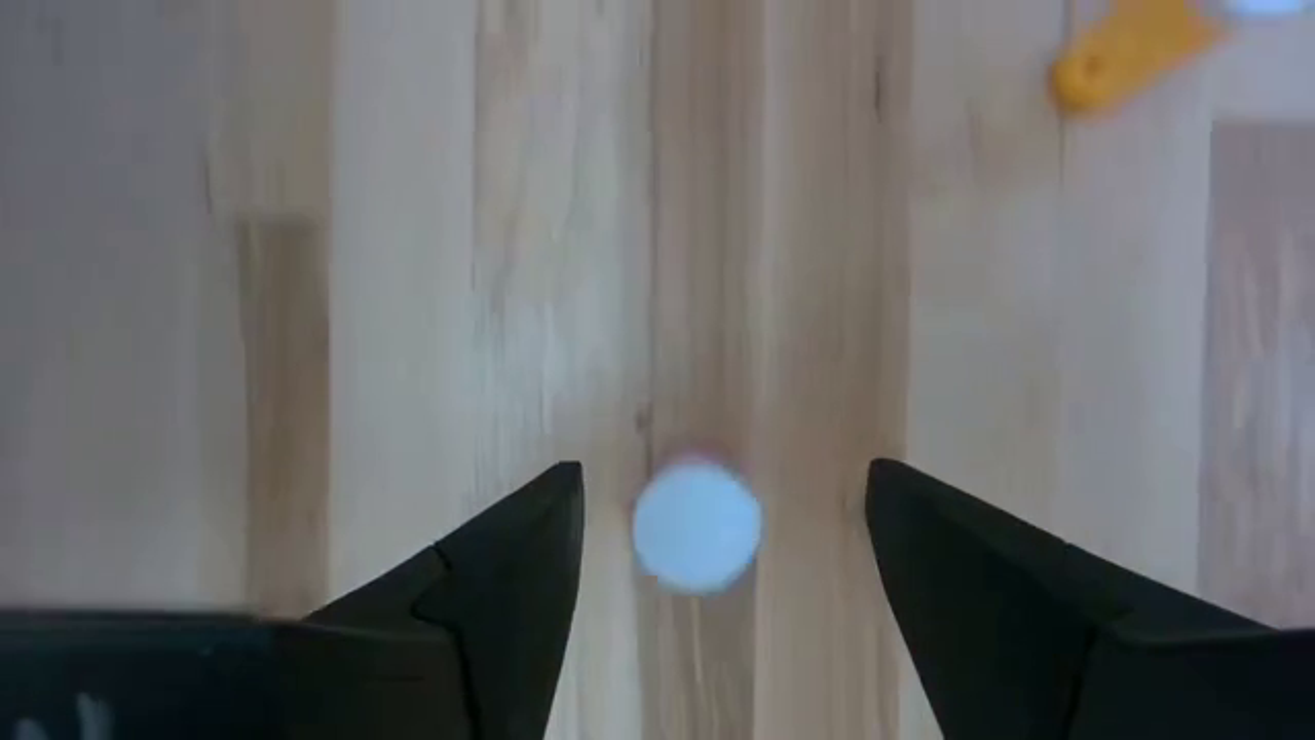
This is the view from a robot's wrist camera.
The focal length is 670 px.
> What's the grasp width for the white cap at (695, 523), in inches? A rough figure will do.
1
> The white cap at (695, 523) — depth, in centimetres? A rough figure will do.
14
